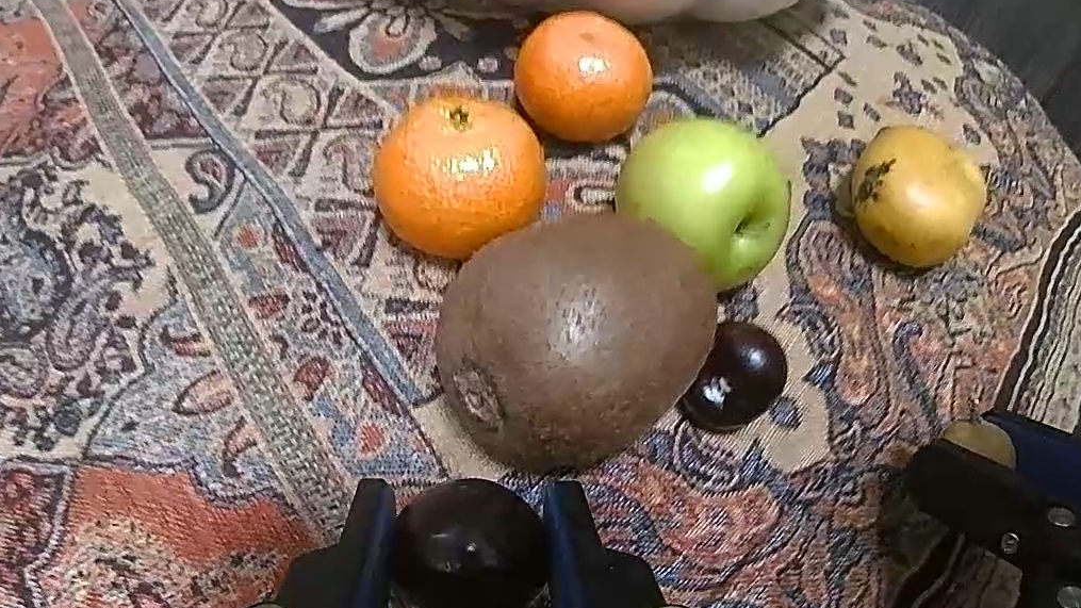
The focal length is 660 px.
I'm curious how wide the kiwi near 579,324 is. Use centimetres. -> ~6.3 cm
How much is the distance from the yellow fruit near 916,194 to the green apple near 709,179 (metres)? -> ~0.082 m
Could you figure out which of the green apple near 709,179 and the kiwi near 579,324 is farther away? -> The green apple
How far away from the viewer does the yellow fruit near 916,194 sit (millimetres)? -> ~168 mm
